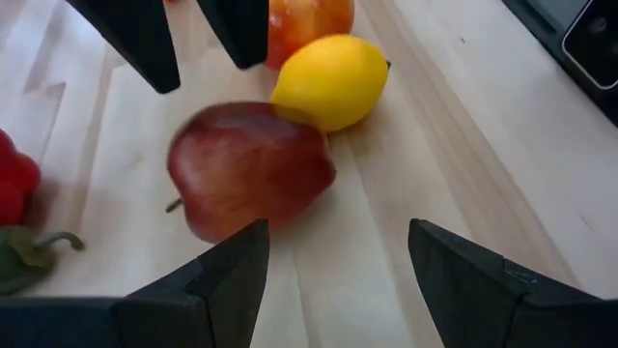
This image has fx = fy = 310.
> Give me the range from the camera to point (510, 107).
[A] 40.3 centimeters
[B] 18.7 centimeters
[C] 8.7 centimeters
B
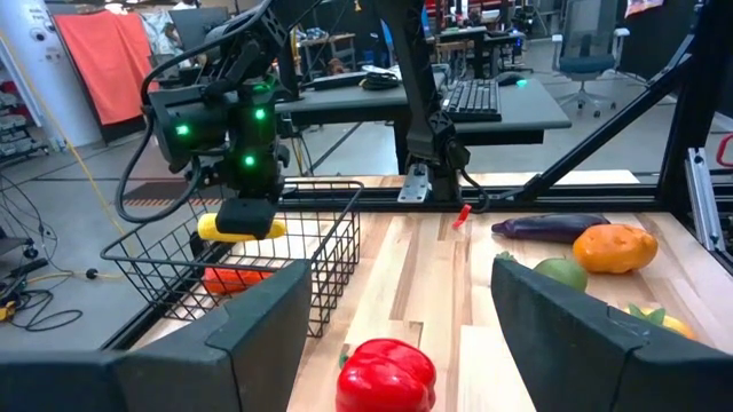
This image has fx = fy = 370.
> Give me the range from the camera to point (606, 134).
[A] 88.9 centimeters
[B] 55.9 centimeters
B
